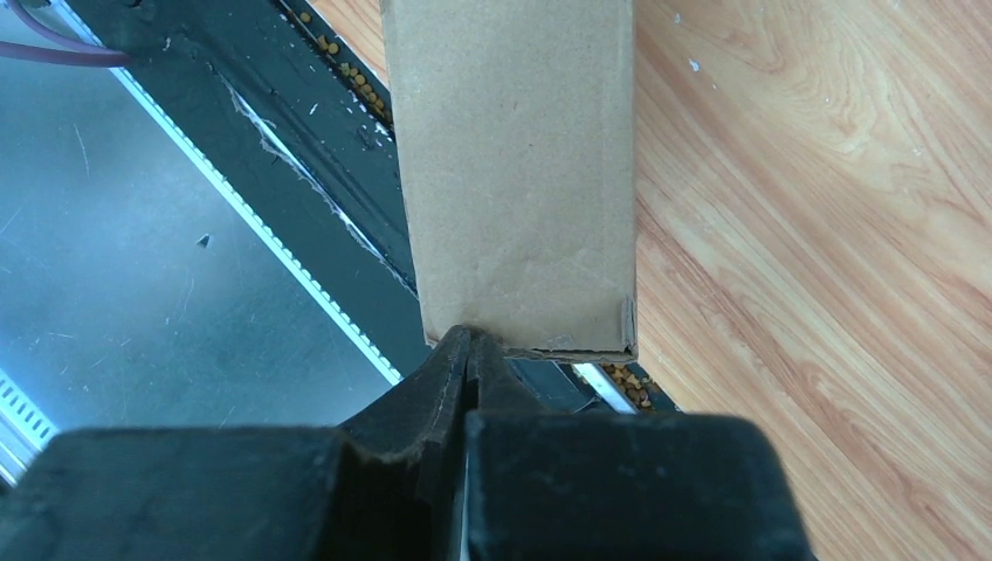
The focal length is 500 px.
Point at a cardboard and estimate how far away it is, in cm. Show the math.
Position in the image: (511, 69)
Edge pixels: (403, 181), (634, 179)
Span in pixels = √((634 - 403)² + (181 - 179)²) = 231 px
Real span ≈ 6.0 cm
Distance from the camera = focal length · real span / span in pixels = 500 · 6.0 / 231 = 13.0 cm
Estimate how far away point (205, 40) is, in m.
0.34
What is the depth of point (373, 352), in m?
0.37
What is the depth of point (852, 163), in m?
0.27
